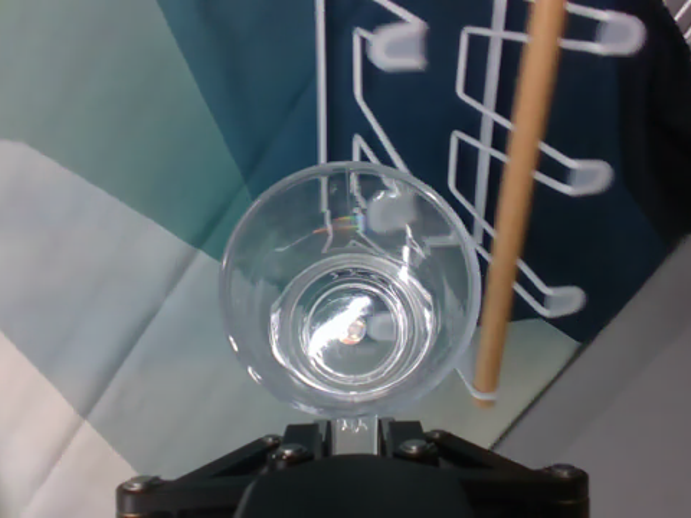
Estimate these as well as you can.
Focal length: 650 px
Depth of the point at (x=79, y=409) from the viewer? 532 mm
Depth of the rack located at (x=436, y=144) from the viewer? 491 mm
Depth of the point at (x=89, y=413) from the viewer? 537 mm
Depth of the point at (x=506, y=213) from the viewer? 315 mm
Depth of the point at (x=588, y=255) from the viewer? 585 mm
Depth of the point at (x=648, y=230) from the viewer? 588 mm
